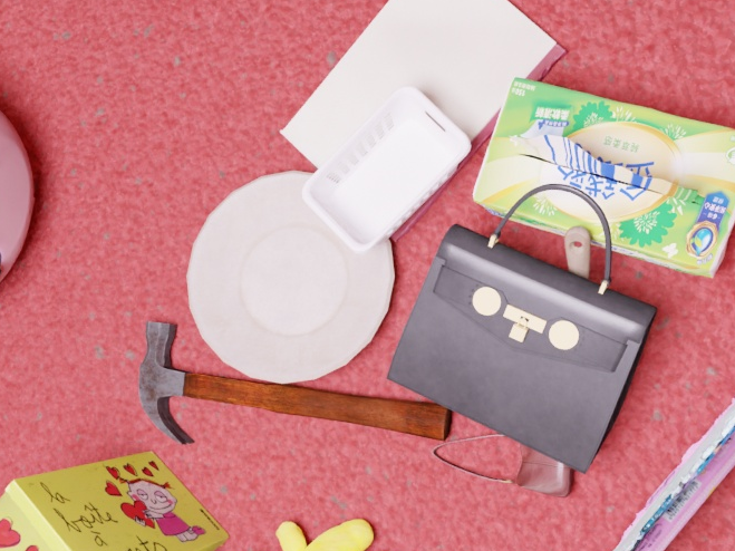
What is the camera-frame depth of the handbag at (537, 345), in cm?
78.4
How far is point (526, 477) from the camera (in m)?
0.851
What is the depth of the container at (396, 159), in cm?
85.7
